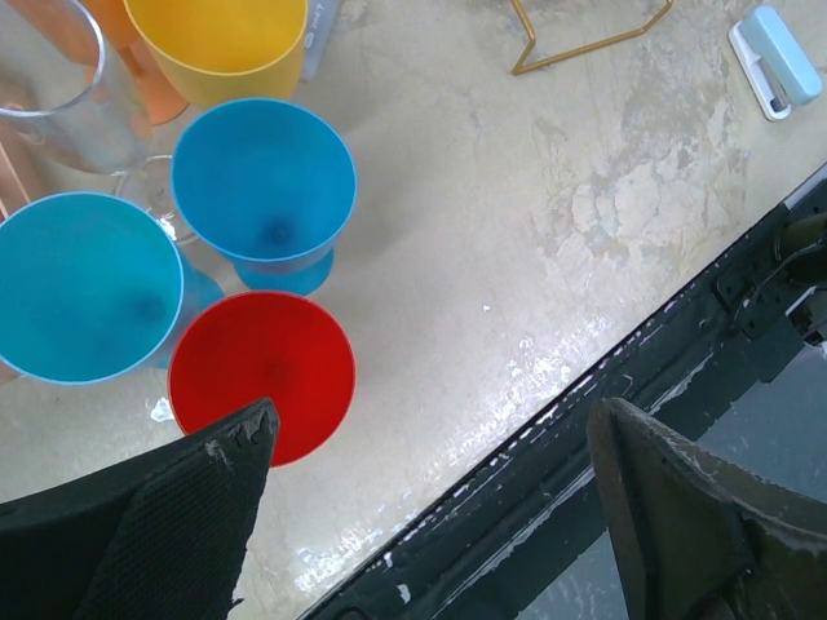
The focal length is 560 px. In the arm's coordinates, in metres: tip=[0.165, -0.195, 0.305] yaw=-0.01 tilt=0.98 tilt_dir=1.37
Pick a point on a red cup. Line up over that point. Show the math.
Red cup: at (265, 348)
Where the gripper would land: (358, 393)
Error right in the picture ~ -0.063 m
Error up in the picture ~ 0.028 m
Picture right, in the arm's axes = (cos(yaw), sin(yaw)) = (cos(-0.01), sin(-0.01)) = (1.000, -0.010)
Picture up, in the arm's axes = (-sin(yaw), cos(yaw)) = (0.010, 1.000)
Move = error right * picture right + error up * picture up = -0.063 * (1.000, -0.010) + 0.028 * (0.010, 1.000) = (-0.063, 0.029) m
Goal = tip + move = (0.165, -0.195) + (-0.063, 0.029) = (0.102, -0.166) m
Length of the move = sqrt((-0.063)**2 + 0.029**2) = 0.069 m
Lined up before moving (within 0.02 m)? 0.069 >= 0.02, so no
